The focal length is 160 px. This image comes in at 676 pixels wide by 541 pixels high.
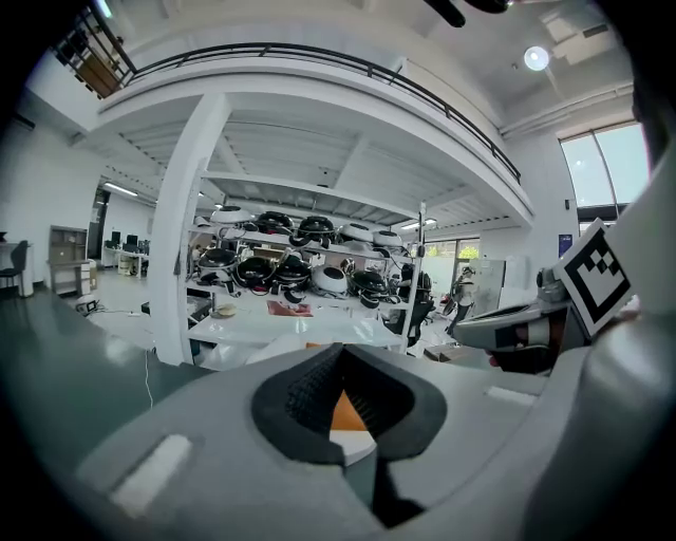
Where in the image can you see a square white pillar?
(171, 245)

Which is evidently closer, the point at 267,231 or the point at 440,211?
the point at 267,231

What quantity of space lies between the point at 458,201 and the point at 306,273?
2.97m

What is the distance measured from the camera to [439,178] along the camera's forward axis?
2136 millimetres

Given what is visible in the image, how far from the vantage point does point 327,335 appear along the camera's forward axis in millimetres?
1110

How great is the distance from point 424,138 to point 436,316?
440.7 cm

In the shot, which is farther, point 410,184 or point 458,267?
point 458,267

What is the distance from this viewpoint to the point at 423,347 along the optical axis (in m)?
2.48

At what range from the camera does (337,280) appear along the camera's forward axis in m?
1.25

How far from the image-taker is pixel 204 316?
129.9 centimetres

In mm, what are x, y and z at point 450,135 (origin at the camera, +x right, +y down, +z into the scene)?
(1229, -1486, 1274)

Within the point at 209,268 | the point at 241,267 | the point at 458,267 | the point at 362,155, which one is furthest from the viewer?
the point at 458,267

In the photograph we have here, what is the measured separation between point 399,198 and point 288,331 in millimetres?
3234

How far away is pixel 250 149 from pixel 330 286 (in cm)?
249.4

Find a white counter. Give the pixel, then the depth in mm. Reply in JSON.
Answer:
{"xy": [258, 327], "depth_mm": 1321}

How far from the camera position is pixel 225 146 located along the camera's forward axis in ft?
5.56

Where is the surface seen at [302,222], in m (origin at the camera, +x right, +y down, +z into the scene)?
(-0.308, -0.360, 1.224)

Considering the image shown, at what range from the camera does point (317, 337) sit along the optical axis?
1079 mm

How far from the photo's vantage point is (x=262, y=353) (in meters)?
0.86
